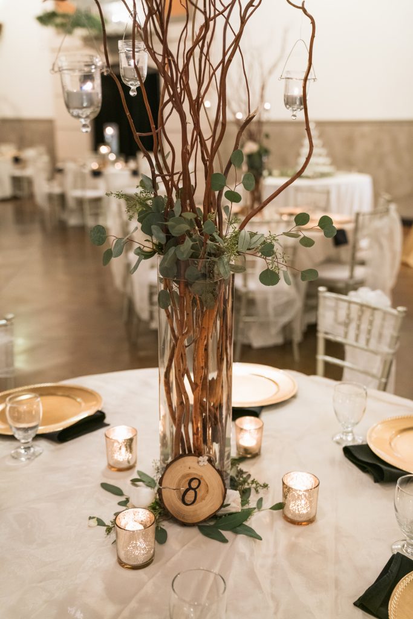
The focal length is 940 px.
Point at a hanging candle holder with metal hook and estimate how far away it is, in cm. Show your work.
Location: (295, 84)
Opposite edges: (292, 119), (300, 39)
Apparent span = sqrt((300 - 292)^2 + (119 - 39)^2) = 80 px
True span: about 16.5 cm
Distance from the camera = focal length * true span / apparent span = 940 * 16.5 / 80 = 193.9 cm
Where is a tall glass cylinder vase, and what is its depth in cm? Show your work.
Location: (195, 361)
Opposite edges: (195, 261), (197, 454)
Apparent span = sqrt((197 - 195)^2 + (454 - 261)^2) = 193 px
True span: about 37.8 cm
Distance from the camera = focal length * true span / apparent span = 940 * 37.8 / 193 = 184.1 cm
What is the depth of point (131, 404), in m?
2.325
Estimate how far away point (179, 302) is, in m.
1.799
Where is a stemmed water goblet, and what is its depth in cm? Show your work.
Location: (24, 423)
Opposite edges: (22, 393), (26, 460)
Apparent span = sqrt((26 - 22)^2 + (460 - 393)^2) = 67 px
True span: about 14.5 cm
Distance from the camera = focal length * true span / apparent span = 940 * 14.5 / 67 = 203.4 cm
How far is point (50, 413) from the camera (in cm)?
224.7
